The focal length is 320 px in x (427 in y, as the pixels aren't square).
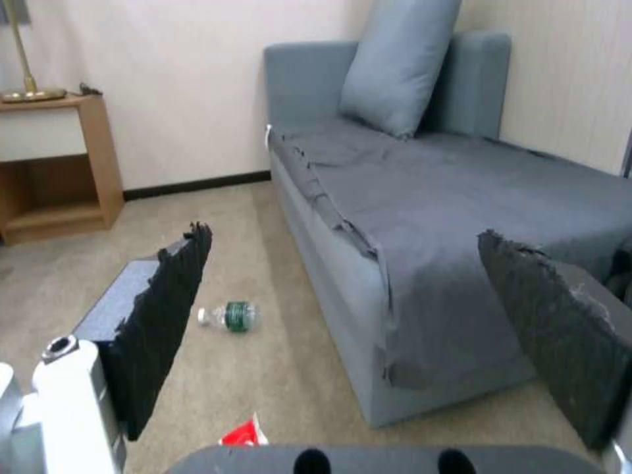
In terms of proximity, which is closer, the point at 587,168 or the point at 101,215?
the point at 587,168

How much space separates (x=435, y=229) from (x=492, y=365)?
0.23 m

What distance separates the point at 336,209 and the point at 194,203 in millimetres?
1203

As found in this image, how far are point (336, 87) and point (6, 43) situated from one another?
5.038ft

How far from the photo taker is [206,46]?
168.5 centimetres

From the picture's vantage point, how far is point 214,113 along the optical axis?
178.0 cm

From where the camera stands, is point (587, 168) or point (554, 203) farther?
point (587, 168)

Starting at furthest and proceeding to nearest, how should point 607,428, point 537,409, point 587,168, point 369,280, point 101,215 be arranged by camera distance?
point 101,215 > point 587,168 > point 537,409 > point 369,280 > point 607,428

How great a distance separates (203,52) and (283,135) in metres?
0.74

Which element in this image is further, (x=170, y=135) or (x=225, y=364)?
(x=170, y=135)

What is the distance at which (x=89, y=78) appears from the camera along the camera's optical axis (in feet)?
5.18

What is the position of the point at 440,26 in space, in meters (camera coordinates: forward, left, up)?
(1.164, -0.449, 0.576)

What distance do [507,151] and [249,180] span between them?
4.467 ft

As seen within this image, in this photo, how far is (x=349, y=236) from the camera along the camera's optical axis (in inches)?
24.84

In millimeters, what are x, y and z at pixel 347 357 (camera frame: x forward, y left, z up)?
(757, -72, -213)

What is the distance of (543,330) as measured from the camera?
0.282 feet

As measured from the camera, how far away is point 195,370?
2.697ft

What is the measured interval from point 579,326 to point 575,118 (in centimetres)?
116.6

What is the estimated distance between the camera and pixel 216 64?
1.72 metres

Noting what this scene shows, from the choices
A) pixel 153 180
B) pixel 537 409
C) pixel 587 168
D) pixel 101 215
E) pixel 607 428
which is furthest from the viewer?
pixel 153 180

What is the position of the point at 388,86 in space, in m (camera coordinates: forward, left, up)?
(1.281, -0.282, 0.452)

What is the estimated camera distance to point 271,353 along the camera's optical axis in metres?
0.86

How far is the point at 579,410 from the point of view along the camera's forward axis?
7.6 cm
